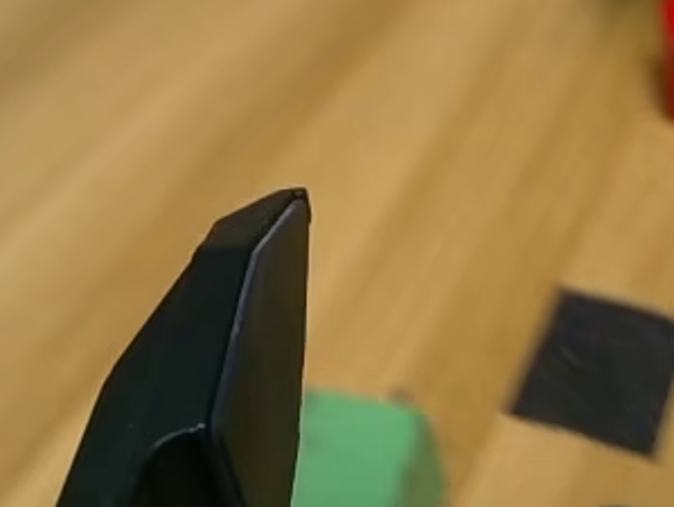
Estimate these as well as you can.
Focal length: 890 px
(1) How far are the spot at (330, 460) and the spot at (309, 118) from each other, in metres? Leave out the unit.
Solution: 0.201
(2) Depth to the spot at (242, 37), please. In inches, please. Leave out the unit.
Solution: 18.2
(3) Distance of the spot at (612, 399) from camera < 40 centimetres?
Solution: yes
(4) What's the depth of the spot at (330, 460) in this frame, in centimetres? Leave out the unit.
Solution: 24.0
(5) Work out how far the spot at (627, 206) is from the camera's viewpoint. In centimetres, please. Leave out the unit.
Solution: 33.2
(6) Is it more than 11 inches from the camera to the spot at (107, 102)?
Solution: yes
